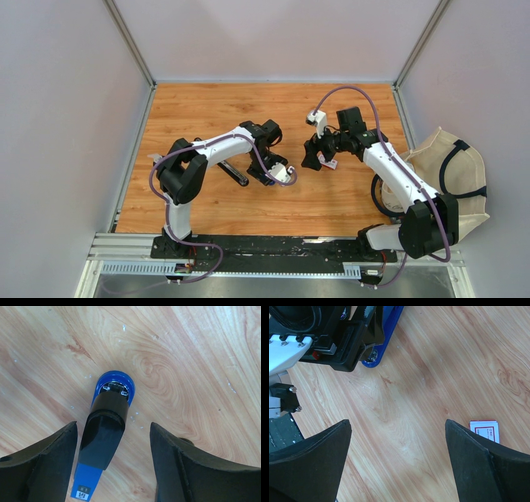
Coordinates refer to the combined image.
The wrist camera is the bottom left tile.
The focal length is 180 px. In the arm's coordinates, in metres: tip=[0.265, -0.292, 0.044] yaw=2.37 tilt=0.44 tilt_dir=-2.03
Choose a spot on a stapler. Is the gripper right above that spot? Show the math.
Stapler: pixel (105, 424)
Where the gripper would land: (113, 426)
Error right in the picture: about -0.002 m
Error up in the picture: about 0.018 m
Picture right, in the arm's axes = (cos(yaw), sin(yaw)) = (cos(2.37), sin(2.37)) = (-0.717, 0.697)
Picture up, in the arm's axes = (-sin(yaw), cos(yaw)) = (-0.697, -0.717)
Move = error right * picture right + error up * picture up = -0.002 * (-0.717, 0.697) + 0.018 * (-0.697, -0.717) = (-0.011, -0.014) m
New position = tip + move = (0.265, -0.292) + (-0.011, -0.014) = (0.254, -0.306) m
Distance to move = sqrt((-0.011)^2 + (-0.014)^2) = 0.018 m
Lined up (within 0.02 m)? 0.018 < 0.02, so yes
